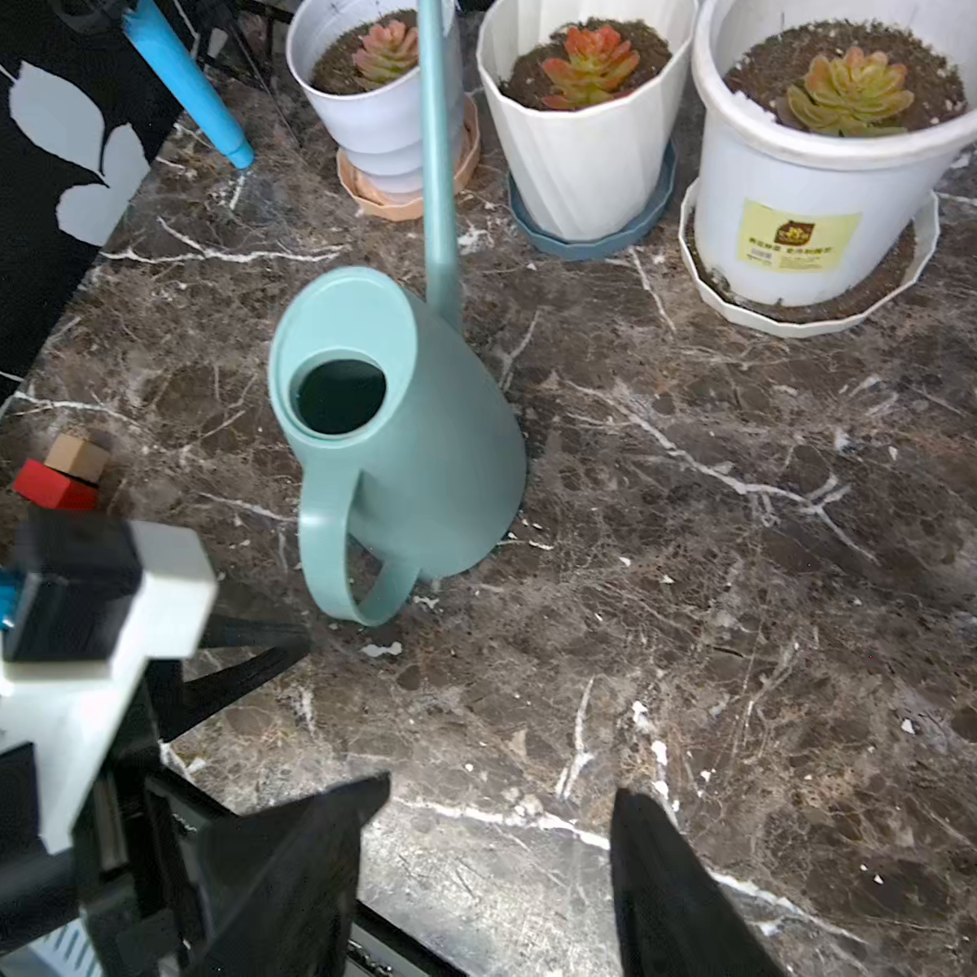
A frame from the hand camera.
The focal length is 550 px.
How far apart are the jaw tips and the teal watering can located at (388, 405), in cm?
18.2cm away.
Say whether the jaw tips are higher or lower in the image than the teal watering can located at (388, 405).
The jaw tips are lower in the image.
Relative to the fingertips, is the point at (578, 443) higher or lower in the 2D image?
The point at (578, 443) is higher in the 2D image.
